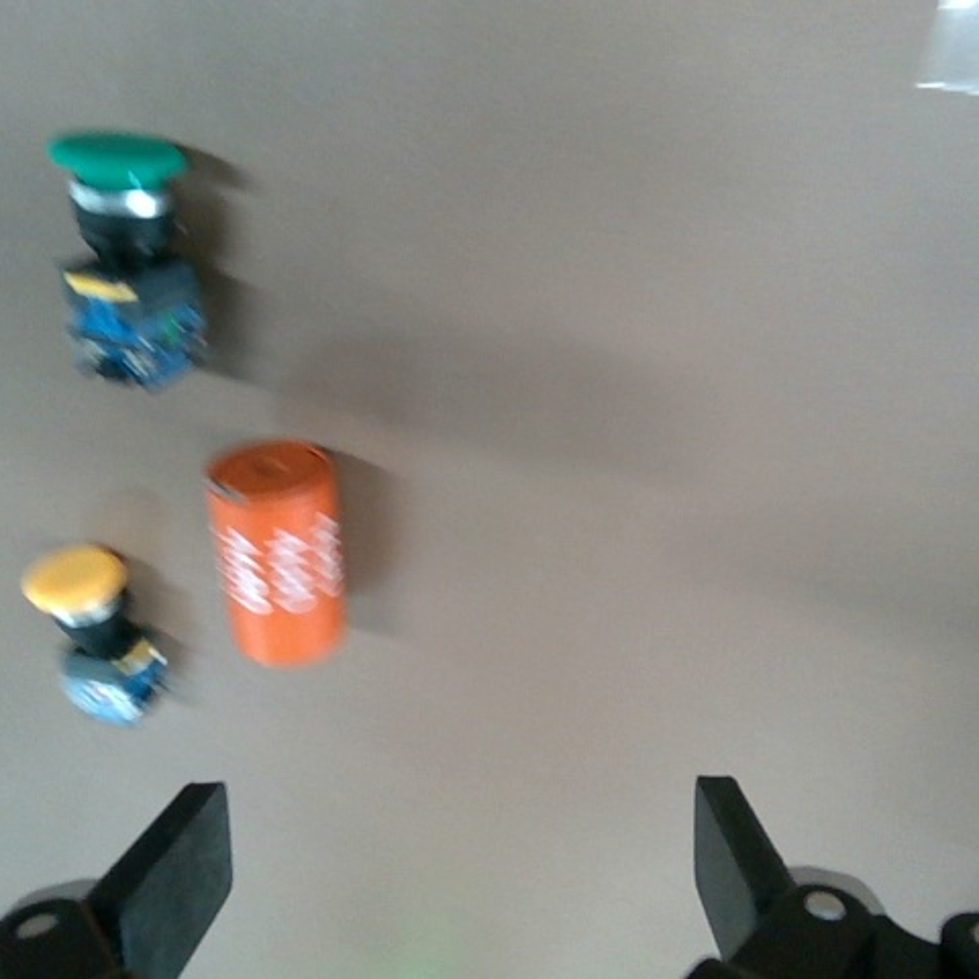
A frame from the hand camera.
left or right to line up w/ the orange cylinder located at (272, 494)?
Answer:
Left.
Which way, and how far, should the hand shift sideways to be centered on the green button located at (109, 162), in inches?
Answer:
Left by 4.5 inches.
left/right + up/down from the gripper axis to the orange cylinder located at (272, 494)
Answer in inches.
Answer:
Left by 3.0 inches, up by 2.1 inches.
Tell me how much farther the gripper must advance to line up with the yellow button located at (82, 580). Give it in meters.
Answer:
0.189 meters.
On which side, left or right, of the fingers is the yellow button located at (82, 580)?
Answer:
Left.
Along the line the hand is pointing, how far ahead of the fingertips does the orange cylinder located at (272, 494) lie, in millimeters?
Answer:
120 millimeters.
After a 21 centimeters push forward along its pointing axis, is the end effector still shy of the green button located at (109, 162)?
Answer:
No.
